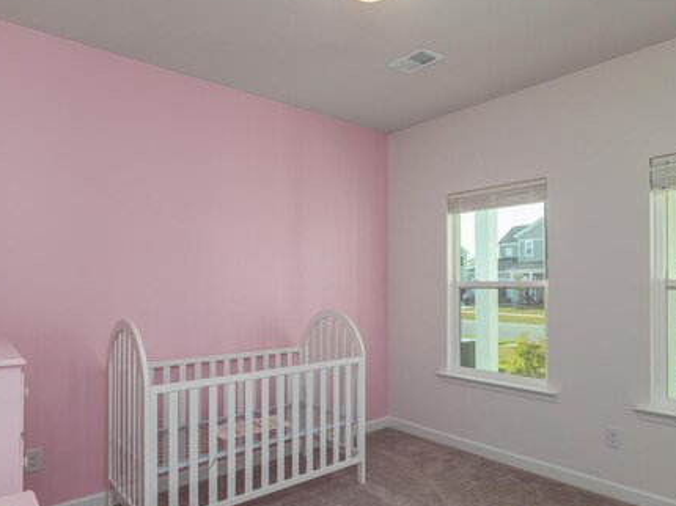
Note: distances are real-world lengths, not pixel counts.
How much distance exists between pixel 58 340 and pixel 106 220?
0.61 metres

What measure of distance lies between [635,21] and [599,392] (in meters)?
1.80

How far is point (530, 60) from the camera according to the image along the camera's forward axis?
2549mm

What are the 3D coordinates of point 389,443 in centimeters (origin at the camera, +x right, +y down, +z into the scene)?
(36, 131, 333)

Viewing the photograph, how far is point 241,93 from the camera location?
3.09 metres

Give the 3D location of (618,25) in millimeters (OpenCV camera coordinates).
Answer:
(1263, -1017, 2179)

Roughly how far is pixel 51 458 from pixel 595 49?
10.7ft

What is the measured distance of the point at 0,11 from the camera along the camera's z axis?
2.31m

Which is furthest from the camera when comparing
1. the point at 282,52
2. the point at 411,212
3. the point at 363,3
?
the point at 411,212

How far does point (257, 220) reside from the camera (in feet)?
10.3

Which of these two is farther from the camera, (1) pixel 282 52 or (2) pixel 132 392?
(1) pixel 282 52

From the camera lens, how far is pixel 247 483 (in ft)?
7.42

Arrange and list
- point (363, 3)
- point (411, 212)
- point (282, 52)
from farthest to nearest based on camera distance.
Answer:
1. point (411, 212)
2. point (282, 52)
3. point (363, 3)

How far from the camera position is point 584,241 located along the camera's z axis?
8.56 feet

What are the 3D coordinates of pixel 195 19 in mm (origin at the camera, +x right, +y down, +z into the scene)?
(-605, -1008, 2291)

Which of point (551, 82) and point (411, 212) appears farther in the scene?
point (411, 212)

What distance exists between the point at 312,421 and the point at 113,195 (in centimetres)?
152

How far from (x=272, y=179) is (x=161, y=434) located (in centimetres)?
159

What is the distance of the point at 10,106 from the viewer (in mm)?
2401

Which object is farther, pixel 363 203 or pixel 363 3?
pixel 363 203

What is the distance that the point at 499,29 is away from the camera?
2254mm

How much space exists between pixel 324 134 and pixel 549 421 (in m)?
2.33

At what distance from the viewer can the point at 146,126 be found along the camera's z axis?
9.04 ft
